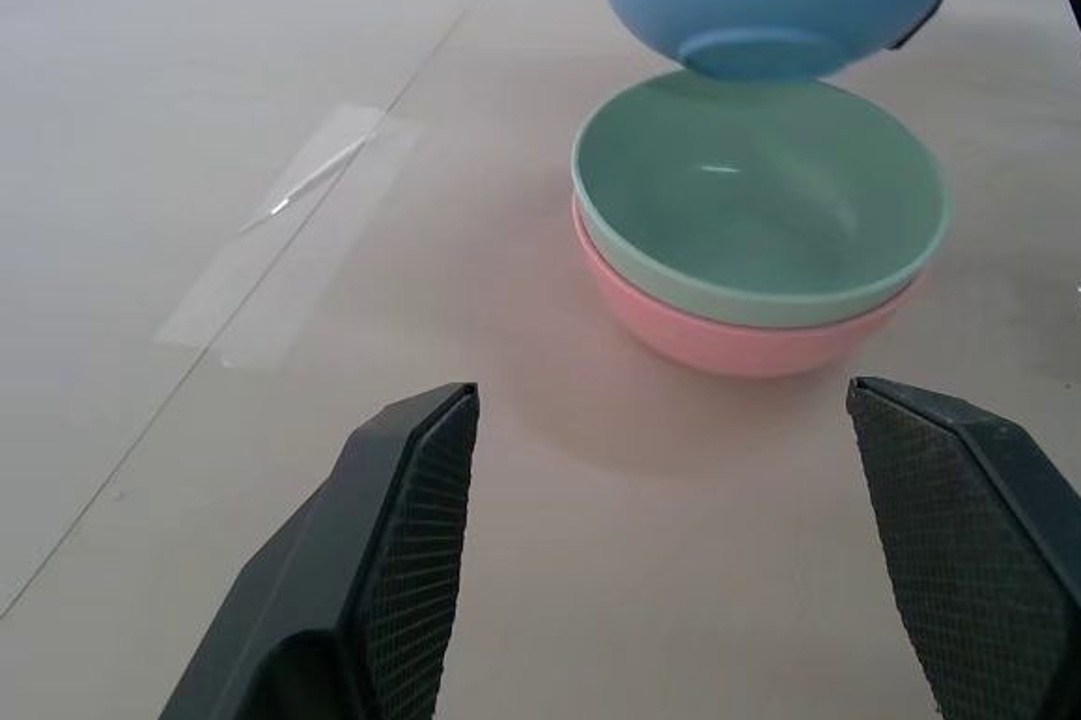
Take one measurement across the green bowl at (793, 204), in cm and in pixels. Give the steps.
Actual size ≈ 12.8 cm
Endpoints: (578, 186), (946, 218)
Size in the image = sqrt((946 - 578)^2 + (218 - 186)^2) = 369 px
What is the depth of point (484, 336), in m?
0.298
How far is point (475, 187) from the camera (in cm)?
36.0
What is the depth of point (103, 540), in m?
0.249
